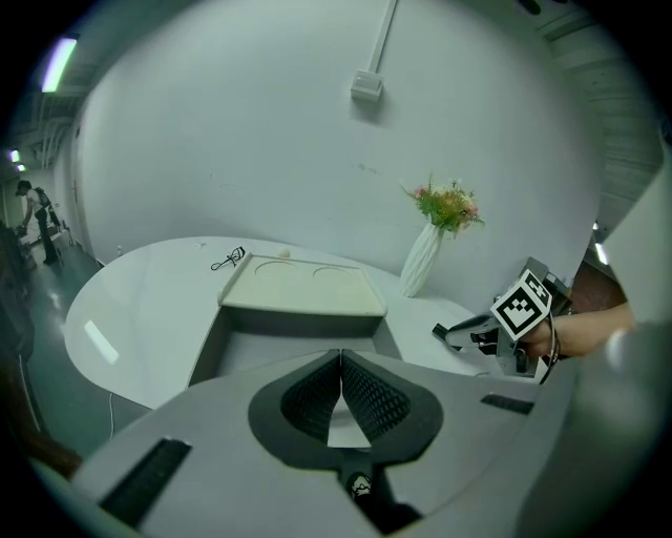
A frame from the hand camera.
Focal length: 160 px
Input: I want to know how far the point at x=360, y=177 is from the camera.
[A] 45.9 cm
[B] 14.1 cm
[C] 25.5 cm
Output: A
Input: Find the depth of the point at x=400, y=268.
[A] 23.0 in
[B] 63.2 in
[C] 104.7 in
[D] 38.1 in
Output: A
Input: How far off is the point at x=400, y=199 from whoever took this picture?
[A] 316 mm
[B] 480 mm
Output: B
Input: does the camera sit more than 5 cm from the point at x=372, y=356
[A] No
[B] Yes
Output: B
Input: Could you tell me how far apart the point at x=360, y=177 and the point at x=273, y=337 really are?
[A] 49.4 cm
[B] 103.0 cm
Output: A
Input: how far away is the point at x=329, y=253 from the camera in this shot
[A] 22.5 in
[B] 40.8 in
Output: A
